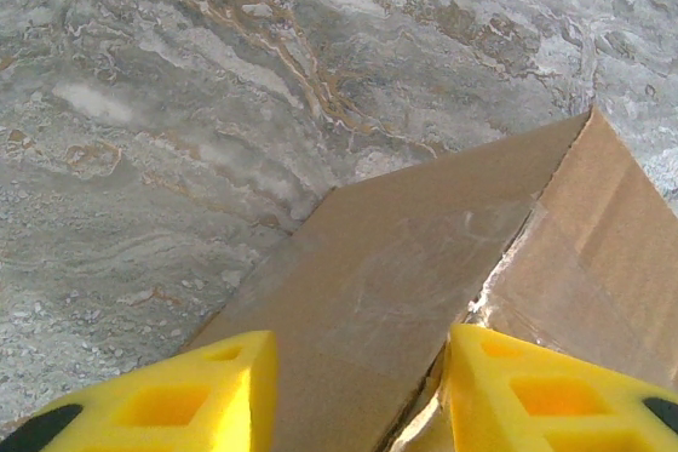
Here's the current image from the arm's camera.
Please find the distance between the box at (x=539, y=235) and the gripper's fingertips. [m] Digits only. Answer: 0.047
